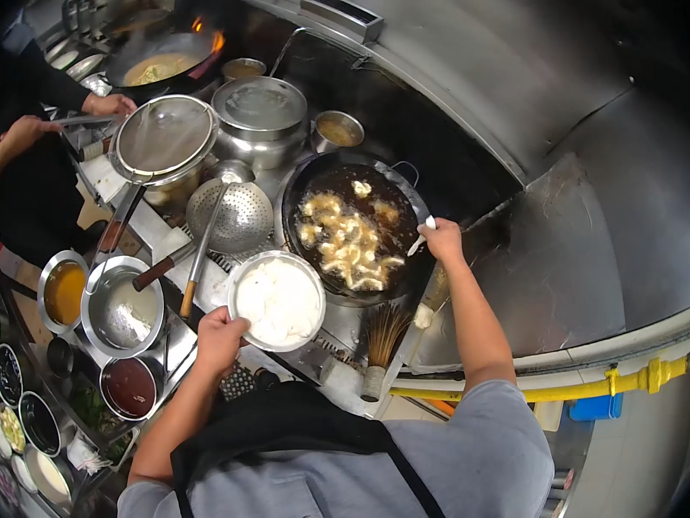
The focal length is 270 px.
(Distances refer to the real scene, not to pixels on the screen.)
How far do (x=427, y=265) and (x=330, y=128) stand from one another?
0.578m

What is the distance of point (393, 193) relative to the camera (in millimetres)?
789

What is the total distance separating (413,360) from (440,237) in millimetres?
385

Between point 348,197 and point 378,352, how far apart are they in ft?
1.396

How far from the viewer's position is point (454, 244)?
0.475 metres

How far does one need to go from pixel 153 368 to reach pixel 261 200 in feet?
2.131

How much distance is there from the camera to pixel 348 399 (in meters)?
0.593

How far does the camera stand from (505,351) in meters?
0.353

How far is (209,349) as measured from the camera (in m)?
0.313

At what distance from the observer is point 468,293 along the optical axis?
41.8 cm

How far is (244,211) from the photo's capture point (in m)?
0.708

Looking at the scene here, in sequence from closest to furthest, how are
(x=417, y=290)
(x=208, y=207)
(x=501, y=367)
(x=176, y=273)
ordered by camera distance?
(x=501, y=367), (x=176, y=273), (x=208, y=207), (x=417, y=290)

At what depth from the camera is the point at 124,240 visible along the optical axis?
979 millimetres

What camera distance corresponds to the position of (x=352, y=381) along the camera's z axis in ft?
2.016

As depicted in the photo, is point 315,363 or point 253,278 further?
point 315,363

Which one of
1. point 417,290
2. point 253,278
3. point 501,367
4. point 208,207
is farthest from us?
point 417,290

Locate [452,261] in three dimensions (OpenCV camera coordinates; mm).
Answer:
(196, 3, 457)

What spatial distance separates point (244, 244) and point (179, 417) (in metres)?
0.478

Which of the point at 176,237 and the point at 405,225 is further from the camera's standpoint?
the point at 405,225

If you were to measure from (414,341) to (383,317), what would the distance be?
12.3 cm

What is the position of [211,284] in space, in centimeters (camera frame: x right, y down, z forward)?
(-30.8, 5.6, 55.8)

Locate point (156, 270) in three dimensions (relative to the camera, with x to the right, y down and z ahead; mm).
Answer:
(-381, 19, 440)

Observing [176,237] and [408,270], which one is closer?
[176,237]
